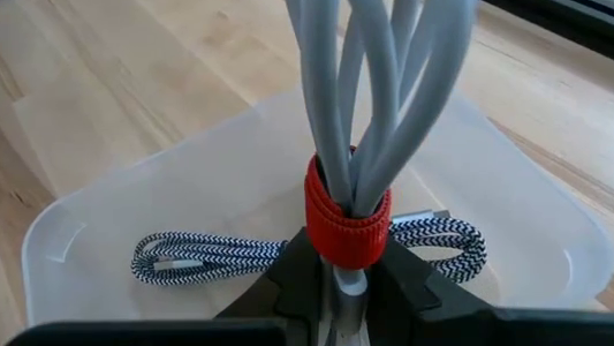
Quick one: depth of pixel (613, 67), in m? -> Approx. 0.232 metres
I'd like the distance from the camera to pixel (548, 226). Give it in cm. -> Approx. 18.8 centimetres
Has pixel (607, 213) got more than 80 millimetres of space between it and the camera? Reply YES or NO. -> YES
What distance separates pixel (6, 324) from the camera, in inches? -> Approx. 7.8 inches
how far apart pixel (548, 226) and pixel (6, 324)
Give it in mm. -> Approx. 292 millimetres
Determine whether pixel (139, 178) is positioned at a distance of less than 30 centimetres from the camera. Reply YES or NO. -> YES
